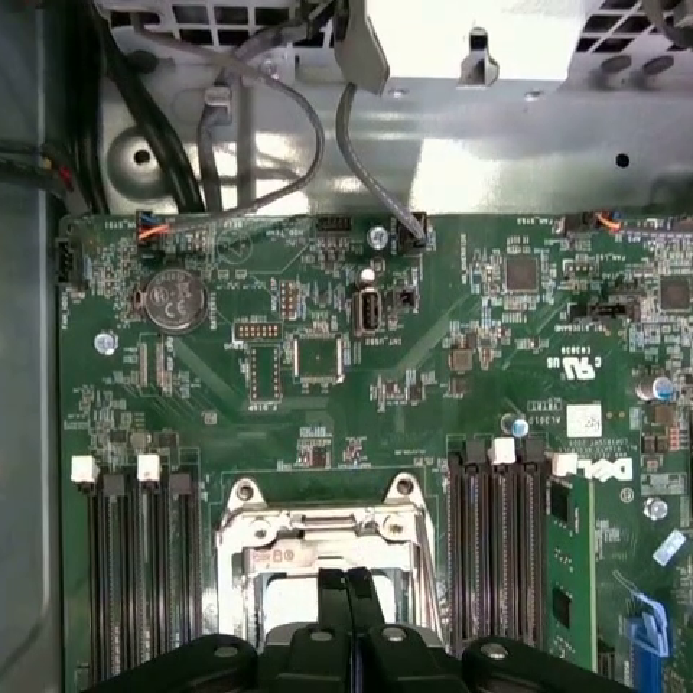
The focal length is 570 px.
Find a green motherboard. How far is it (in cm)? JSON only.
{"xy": [526, 364], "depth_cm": 20.3}
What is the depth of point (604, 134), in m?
0.22
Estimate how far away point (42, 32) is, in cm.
18.7
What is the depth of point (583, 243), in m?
0.20
